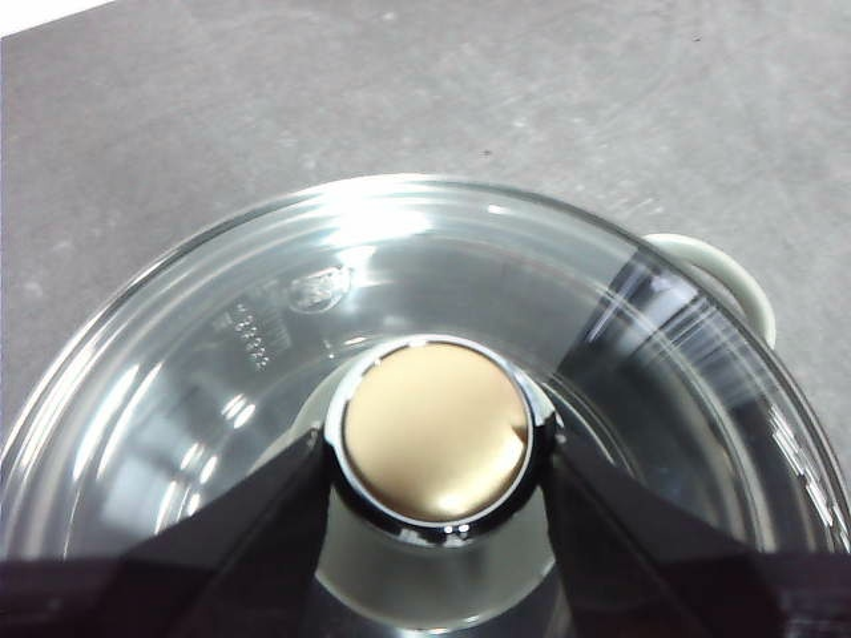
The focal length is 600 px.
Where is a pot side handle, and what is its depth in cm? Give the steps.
Pixel: (705, 259)
Edges: (672, 234), (776, 324)
Size in the image = sqrt((776 - 672)^2 + (324 - 234)^2) = 138 px
True size ≈ 5.4 cm
Depth = focal length * true size / size in the image = 600 * 5.4 / 138 = 23.5 cm
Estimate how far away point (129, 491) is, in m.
0.192
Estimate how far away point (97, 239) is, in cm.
38.0
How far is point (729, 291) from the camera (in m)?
0.244
